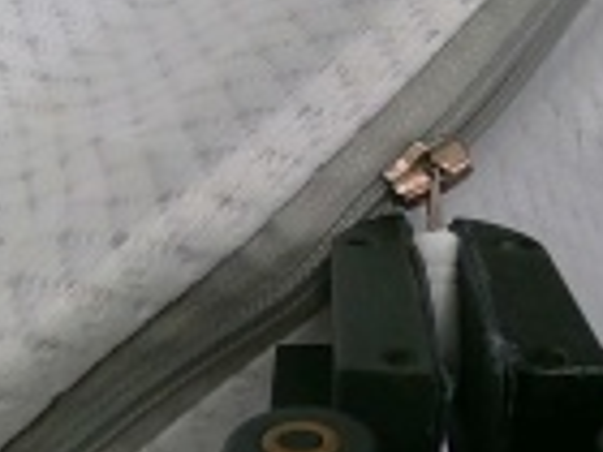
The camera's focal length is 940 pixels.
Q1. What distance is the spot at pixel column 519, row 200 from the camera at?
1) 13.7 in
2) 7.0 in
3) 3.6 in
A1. 2

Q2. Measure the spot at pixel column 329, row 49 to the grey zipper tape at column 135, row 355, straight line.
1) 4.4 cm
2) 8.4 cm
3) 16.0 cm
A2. 1

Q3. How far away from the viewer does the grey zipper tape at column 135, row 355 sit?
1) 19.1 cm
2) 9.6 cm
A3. 2

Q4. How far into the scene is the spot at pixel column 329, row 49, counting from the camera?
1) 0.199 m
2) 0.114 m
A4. 2

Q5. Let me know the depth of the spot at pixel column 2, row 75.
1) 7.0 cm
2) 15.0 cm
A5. 2

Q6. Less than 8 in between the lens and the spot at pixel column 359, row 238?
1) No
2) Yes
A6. 2

